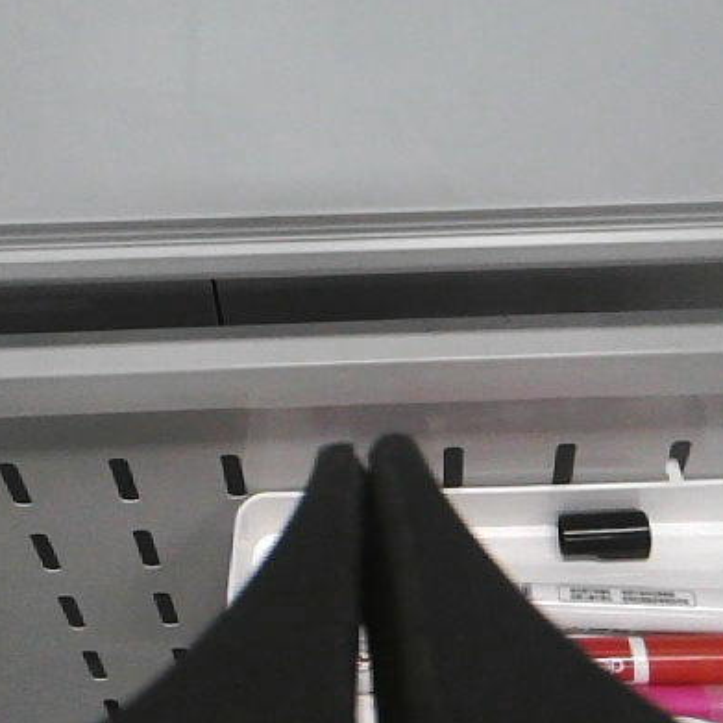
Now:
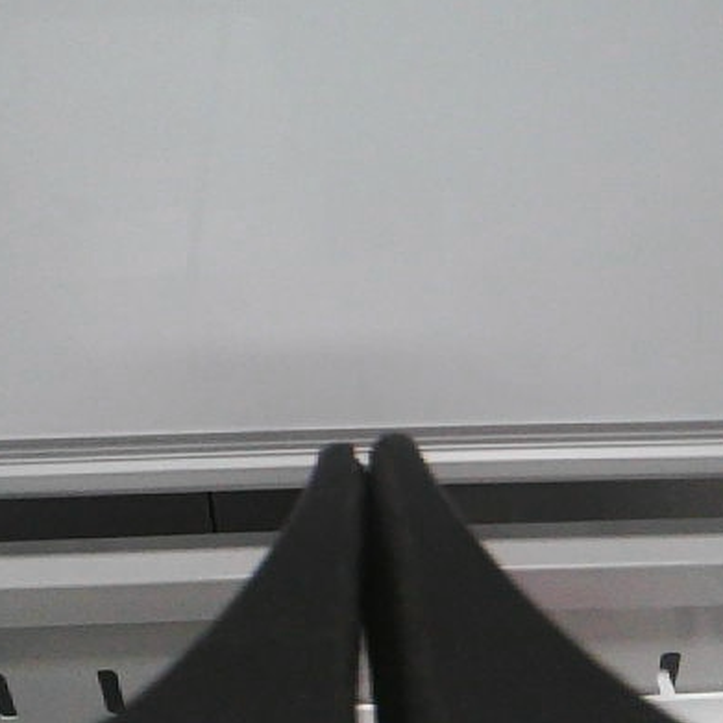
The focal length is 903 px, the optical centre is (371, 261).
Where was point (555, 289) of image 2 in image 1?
[589, 54]
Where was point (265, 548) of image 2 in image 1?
[276, 338]
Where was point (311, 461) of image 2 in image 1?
[323, 246]
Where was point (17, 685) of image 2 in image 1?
[30, 473]
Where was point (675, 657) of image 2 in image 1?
[686, 446]
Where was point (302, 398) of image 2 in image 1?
[312, 179]
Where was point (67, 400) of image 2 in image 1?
[63, 181]
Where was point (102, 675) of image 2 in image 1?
[114, 463]
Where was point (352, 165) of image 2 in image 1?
out of view
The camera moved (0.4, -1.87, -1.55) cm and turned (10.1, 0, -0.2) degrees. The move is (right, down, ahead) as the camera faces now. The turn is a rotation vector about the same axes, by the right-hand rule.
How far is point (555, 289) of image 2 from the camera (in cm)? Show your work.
Match in image 1: (589, 54)
Lens distortion: small
With the camera's turn undone = (589, 54) rotated by (-10.1, 0, 0.2) degrees = (584, 217)
Disparity in y = 217 - 289 = -72 px
Pixels from centre = 217 - 261 = -44 px
Depth = (focal length × move down - pixels from centre × move ahead) / disparity = (903 × (-1.87) - (-44) × (-1.55)) / (-72) = (-1688.61 - 68.2) / (-72) = -1756.81 / (-72) = 24.4 cm
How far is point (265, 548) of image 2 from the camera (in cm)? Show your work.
Match in image 1: (276, 338)
Lens distortion: small
With the camera's turn undone = (276, 338) rotated by (-10.1, 0, 0.2) degrees = (272, 502)
Disparity in y = 502 - 548 = -46 px
Pixels from centre = 502 - 261 = 241 px
Depth = (focal length × move down - pixels from centre × move ahead) / disparity = (903 × (-1.87) - 241 × (-1.55)) / (-46) = (-1688.61 - (-373.55)) / (-46) = -1315.06 / (-46) = 28.6 cm
